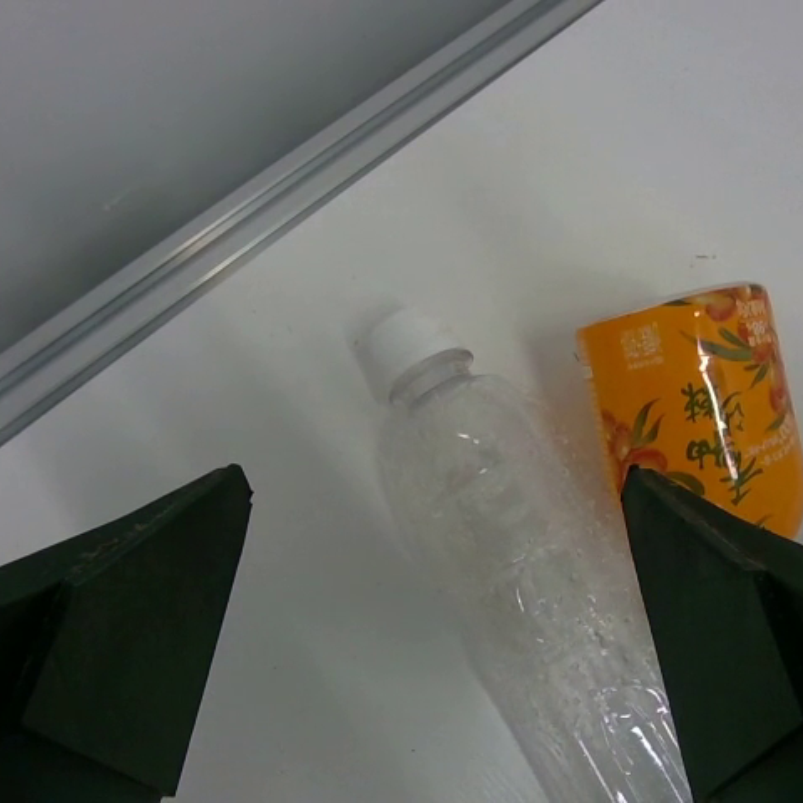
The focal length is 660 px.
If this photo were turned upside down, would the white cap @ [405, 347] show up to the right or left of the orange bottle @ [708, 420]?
right
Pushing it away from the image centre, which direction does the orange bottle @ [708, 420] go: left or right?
right
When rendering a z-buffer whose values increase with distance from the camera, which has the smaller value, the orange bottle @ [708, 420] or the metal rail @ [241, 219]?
the orange bottle
